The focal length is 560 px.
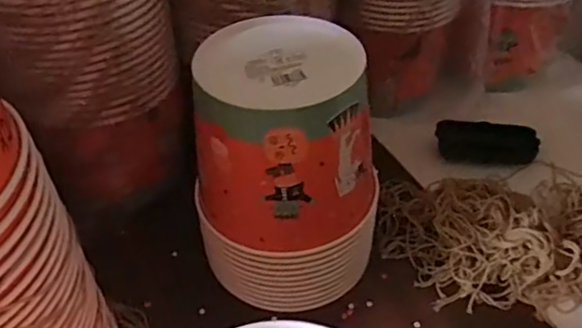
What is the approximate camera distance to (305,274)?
0.474 meters

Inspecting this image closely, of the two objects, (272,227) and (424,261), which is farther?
(424,261)

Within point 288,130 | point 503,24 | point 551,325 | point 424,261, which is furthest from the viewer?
point 503,24

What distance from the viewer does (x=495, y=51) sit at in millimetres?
675

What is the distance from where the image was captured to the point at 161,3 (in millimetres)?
495

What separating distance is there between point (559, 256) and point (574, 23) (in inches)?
33.16

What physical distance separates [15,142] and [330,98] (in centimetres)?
20.0

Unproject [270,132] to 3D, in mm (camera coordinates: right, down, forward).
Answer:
(-14, -22, 390)

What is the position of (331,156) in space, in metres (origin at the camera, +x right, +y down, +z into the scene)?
(0.030, -0.006, 0.411)

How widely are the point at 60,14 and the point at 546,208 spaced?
491 mm

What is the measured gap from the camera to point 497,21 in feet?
2.120

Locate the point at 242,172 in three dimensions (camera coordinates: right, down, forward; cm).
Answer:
(-3.5, 0.6, 41.3)

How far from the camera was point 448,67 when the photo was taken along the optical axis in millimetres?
663

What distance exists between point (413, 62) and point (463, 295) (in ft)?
0.917

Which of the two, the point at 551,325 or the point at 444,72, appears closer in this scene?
the point at 551,325

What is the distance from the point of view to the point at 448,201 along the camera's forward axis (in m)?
0.546

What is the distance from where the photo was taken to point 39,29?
1.427ft

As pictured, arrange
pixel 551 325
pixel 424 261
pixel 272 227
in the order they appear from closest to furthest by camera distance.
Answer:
pixel 272 227
pixel 551 325
pixel 424 261

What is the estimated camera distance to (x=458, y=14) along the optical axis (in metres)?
0.623

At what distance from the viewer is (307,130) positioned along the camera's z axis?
39.2cm

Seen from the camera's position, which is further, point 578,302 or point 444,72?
point 444,72

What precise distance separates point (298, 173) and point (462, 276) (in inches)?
8.41

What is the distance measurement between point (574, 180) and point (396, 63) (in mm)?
239
